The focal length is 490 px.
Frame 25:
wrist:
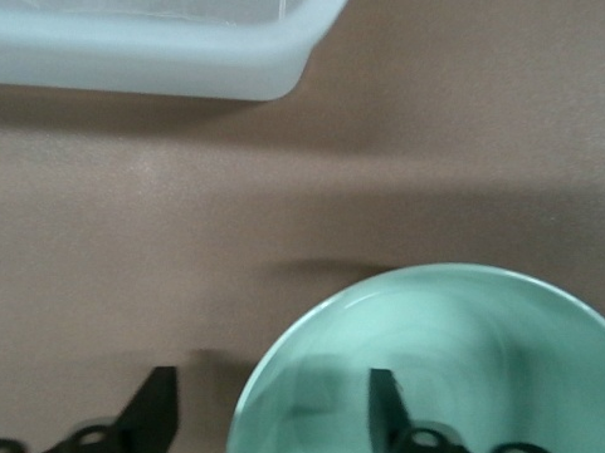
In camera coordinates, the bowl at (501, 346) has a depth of seven inches.
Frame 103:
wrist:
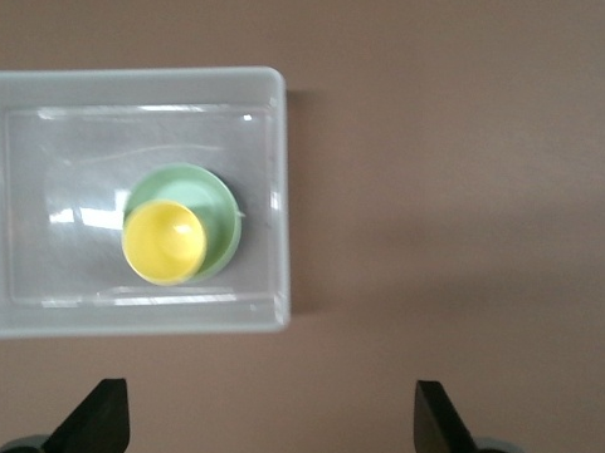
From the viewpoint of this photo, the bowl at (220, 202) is twenty inches away.
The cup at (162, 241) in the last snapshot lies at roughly eighteen inches from the camera.
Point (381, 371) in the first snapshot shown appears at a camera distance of six inches.
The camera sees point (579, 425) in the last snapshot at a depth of twenty-two inches.
